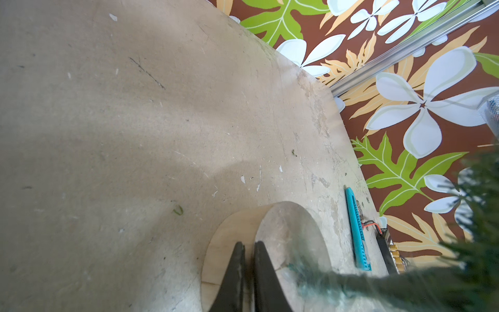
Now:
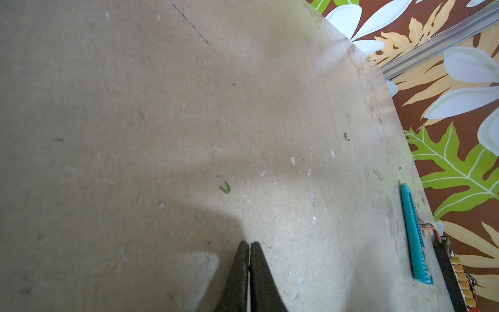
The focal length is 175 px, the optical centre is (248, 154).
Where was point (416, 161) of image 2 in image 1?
[362, 165]
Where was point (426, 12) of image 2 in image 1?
[357, 46]
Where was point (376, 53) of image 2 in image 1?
[324, 75]
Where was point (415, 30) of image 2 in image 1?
[351, 58]
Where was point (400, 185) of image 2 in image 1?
[345, 188]
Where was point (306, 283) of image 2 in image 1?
hidden
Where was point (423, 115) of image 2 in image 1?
[365, 127]
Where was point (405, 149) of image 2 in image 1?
[351, 156]
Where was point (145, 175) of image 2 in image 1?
[106, 208]
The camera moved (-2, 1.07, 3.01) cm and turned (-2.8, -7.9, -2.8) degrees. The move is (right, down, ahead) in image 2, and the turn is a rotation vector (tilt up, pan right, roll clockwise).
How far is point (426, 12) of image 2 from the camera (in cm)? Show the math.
Match in image 1: (357, 46)
Lens distortion: small, but non-square pixels can throw off triangulation
Depth by eye ~ 36.4 cm
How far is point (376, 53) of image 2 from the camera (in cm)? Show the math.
Match in image 1: (324, 75)
Lens distortion: small, but non-square pixels can throw off triangulation
Depth by eye ~ 46.4 cm
